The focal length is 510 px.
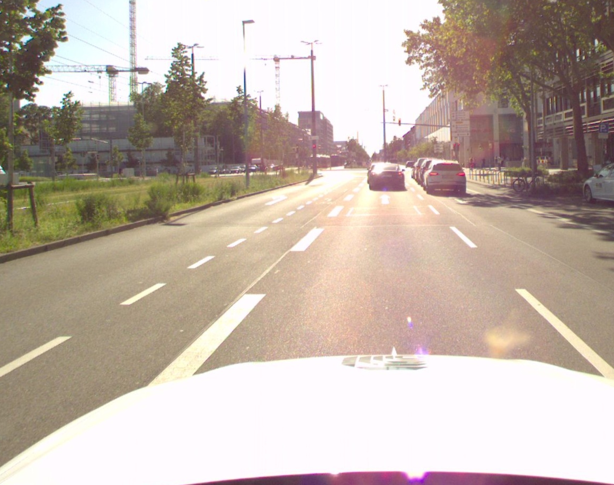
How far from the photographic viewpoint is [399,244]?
9436 mm

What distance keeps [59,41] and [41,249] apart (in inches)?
174

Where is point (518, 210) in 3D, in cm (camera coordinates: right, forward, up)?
(660, 1527, 93)

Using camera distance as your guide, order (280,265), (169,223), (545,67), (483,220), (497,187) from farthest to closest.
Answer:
(545,67) → (497,187) → (169,223) → (483,220) → (280,265)

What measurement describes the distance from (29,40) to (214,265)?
656cm

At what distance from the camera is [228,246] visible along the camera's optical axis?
385 inches

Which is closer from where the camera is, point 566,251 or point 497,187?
point 566,251

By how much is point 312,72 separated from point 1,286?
50556 mm

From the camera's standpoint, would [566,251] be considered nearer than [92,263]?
Yes

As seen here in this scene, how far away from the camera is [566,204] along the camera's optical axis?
17.2 meters

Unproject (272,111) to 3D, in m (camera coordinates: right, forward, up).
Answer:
(-2.54, 39.71, 10.13)

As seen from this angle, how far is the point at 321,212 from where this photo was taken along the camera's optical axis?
641 inches

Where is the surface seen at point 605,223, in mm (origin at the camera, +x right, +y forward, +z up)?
(7223, 11641, 407)

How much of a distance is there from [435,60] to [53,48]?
24796 millimetres

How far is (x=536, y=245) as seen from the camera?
8812 millimetres

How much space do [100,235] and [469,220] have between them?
8.60 m

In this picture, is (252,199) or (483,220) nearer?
(483,220)

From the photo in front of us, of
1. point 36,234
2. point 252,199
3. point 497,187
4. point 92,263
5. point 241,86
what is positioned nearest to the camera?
point 92,263

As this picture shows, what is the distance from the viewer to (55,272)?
8.12 meters

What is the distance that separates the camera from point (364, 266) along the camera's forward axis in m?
7.63

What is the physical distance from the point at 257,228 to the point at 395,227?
325 cm

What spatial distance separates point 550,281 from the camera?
6.11 metres

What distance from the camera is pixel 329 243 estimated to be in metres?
10.1
